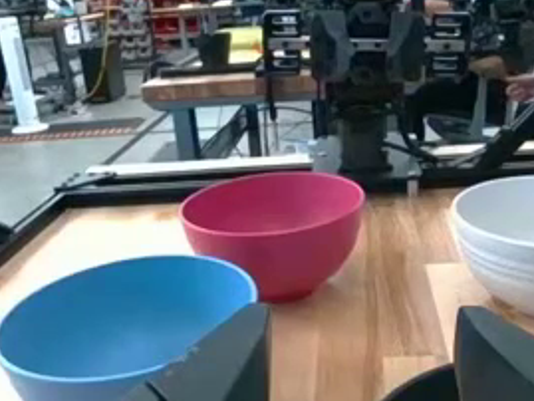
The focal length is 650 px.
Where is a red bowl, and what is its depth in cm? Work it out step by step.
Location: (282, 249)
Endpoints: (187, 237), (356, 237)
Size in pixels = 356 − 187 = 169 px
Real size ≈ 12.8 cm
Depth = focal length × real size / size in pixels = 650 × 12.8 / 169 = 49.2 cm
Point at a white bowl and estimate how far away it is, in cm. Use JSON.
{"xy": [531, 227], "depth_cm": 52.8}
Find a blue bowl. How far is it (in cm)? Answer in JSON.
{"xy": [120, 318], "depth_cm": 42.9}
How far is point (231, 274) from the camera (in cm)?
40.7
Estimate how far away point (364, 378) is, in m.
0.41
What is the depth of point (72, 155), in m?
4.57
